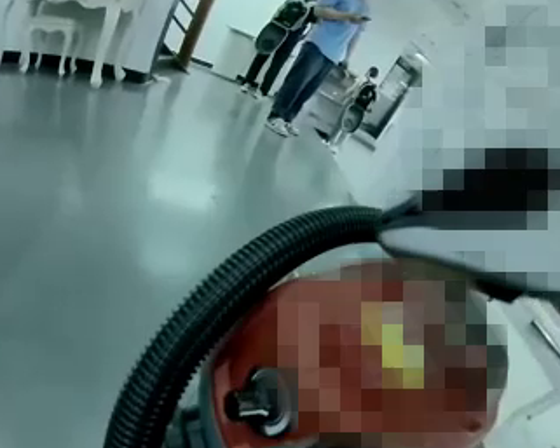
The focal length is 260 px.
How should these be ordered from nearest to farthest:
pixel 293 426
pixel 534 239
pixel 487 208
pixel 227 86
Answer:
pixel 534 239
pixel 487 208
pixel 293 426
pixel 227 86

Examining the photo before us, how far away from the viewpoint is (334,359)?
143 millimetres

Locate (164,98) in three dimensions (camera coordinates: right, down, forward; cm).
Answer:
(-87.9, -98.0, 203.4)

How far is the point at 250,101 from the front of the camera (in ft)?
10.497

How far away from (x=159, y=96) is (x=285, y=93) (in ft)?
3.324

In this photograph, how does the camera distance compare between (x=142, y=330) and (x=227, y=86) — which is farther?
(x=227, y=86)

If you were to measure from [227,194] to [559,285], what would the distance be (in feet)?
3.807

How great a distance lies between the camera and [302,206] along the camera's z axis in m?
1.379

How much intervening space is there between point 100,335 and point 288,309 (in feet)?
1.711

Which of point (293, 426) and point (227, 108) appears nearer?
point (293, 426)

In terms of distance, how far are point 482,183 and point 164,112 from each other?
6.514 ft

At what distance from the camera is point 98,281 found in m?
0.591

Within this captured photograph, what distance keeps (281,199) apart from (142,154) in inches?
26.23

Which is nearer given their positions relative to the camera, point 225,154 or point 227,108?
point 225,154

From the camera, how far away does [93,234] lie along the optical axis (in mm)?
707

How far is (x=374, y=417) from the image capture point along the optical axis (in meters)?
0.120

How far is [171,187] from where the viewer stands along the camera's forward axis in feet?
3.441

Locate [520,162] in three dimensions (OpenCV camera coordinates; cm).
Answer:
(10.2, -3.5, 9.1)

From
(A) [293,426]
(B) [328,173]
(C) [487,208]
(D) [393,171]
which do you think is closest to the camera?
(C) [487,208]

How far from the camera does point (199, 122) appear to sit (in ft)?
6.003

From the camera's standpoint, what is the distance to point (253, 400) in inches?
5.26

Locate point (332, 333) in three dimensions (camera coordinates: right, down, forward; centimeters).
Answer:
(3.2, 6.9, 15.4)

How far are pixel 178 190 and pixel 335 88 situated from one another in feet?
14.064
